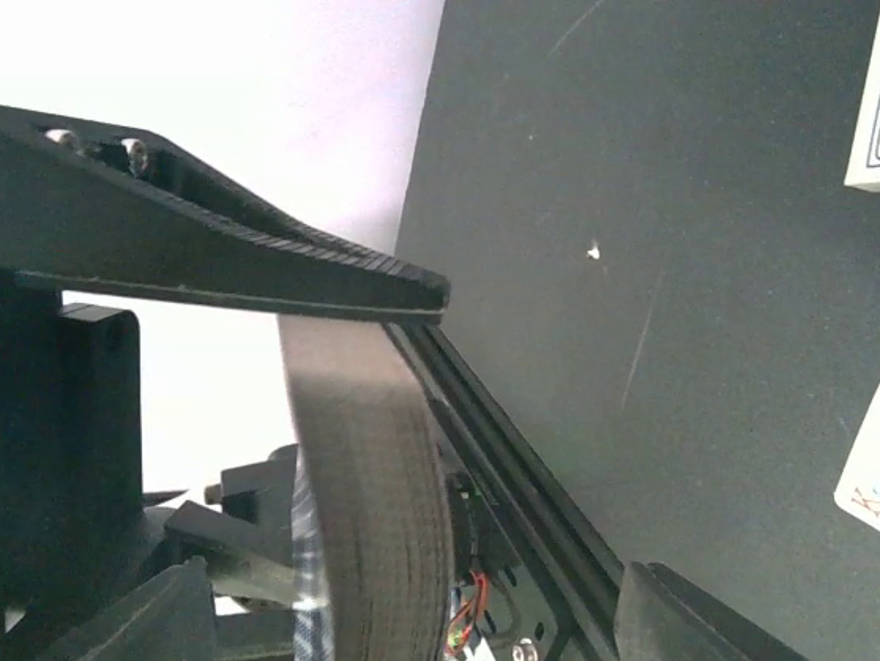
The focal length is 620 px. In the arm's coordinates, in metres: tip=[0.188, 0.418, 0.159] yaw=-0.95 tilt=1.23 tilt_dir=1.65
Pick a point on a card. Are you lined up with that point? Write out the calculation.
Card: at (872, 489)
Where the gripper would land if it went straight down: (416, 595)
Offset right in the image ≈ -0.025 m (as if seen from straight overhead; perspective puts the point's pixel right of the landing spot)
Offset up in the image ≈ 0.006 m
Image right, in the arm's axes = (cos(yaw), sin(yaw)) = (cos(-0.95), sin(-0.95)) = (0.582, -0.813)
Image up, in the arm's axes = (-sin(yaw), cos(yaw)) = (0.813, 0.582)
Move = offset right * image right + offset up * image up = -0.025 * (0.582, -0.813) + 0.006 * (0.813, 0.582) = (-0.010, 0.024) m
Goal = tip + move = (0.188, 0.418) + (-0.010, 0.024) = (0.178, 0.442) m
Distance to move = sqrt((-0.010)^2 + 0.024^2) = 0.026 m
Lined up (within 0.02 m)? 0.026 >= 0.02, so no
